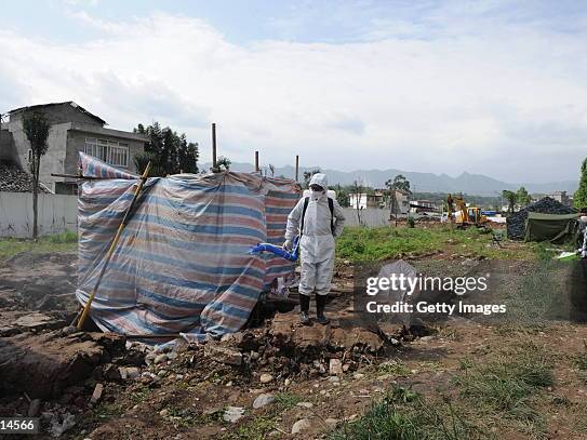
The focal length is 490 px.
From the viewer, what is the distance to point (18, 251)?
44.0ft

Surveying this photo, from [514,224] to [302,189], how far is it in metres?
19.4

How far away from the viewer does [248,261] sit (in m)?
5.50

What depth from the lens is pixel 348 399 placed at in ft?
12.1

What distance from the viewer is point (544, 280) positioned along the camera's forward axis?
8.00 meters

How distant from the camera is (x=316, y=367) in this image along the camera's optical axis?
4.46 m

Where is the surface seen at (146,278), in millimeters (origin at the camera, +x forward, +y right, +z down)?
(5787, -1740, 691)

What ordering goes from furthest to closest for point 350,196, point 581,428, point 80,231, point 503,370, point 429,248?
1. point 350,196
2. point 429,248
3. point 80,231
4. point 503,370
5. point 581,428

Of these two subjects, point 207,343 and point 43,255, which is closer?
point 207,343

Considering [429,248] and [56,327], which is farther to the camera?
[429,248]

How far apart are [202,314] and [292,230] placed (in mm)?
1353

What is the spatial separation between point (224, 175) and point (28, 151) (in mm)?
25927

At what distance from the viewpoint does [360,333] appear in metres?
4.84

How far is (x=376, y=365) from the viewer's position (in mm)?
4464

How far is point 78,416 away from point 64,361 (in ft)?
1.70

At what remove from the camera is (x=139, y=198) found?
19.8 feet

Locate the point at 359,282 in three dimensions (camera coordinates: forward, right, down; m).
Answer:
(7.69, 1.04, 0.99)

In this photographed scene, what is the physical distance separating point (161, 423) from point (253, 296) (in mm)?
2028

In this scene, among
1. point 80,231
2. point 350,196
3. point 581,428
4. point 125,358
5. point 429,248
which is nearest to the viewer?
point 581,428

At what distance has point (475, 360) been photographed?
4455 millimetres

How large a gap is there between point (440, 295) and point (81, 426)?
16.4 ft

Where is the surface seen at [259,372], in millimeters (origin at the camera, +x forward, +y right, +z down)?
(4473, -307, 1395)

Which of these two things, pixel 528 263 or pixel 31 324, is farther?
pixel 528 263
